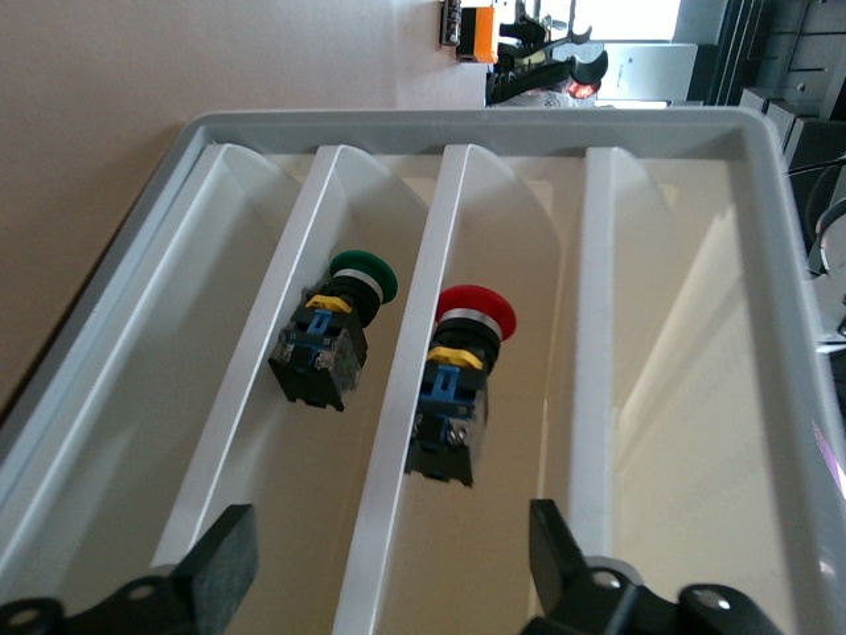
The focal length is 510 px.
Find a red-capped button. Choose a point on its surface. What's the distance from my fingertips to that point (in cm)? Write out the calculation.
Where the fingertips would meet: pixel (394, 517), depth ≈ 16.4 cm
Red-capped button: pixel (465, 296), depth ≈ 21.0 cm
Ahead = object depth − fingertip depth = 21.0 − 16.4 = 4.6 cm
Right of the fingertips ≈ 2.6 cm
Down from the fingertips ≈ -7.3 cm
Distance = √(ahead² + right² + down²) = √(4.6² + 2.6² + (-7.3)²) = 9.0 cm
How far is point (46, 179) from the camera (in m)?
0.204
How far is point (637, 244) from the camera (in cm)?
22.8
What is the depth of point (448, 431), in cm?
18.0
